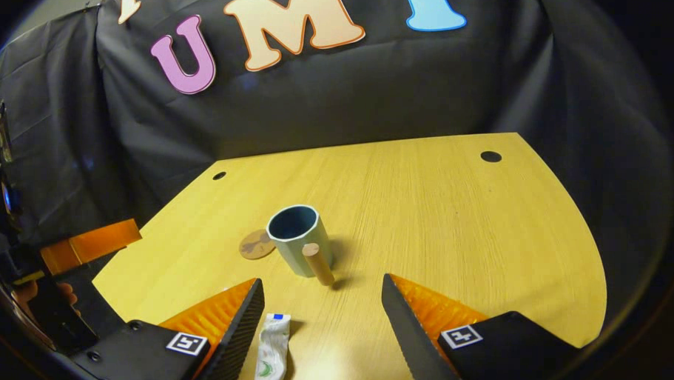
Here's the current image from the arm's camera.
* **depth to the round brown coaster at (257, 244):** 42 centimetres
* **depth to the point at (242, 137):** 74 centimetres
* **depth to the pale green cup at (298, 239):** 28 centimetres
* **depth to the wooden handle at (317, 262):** 26 centimetres
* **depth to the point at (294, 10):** 44 centimetres
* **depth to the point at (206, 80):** 59 centimetres
